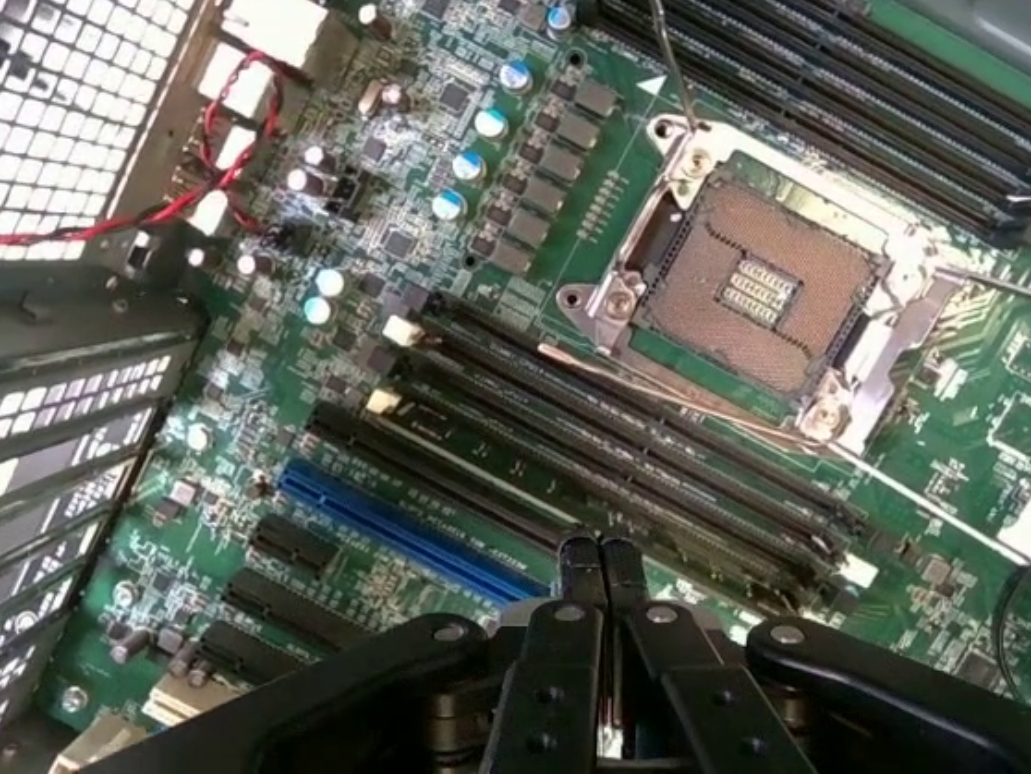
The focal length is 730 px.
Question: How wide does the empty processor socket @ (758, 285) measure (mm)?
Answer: Something like 57 millimeters.

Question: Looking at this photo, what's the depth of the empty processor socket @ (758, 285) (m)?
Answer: I'd estimate 0.215 meters.

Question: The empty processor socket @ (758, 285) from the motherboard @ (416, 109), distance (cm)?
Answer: About 11.3 centimeters apart.

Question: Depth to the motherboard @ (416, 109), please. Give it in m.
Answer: Roughly 0.214 meters.

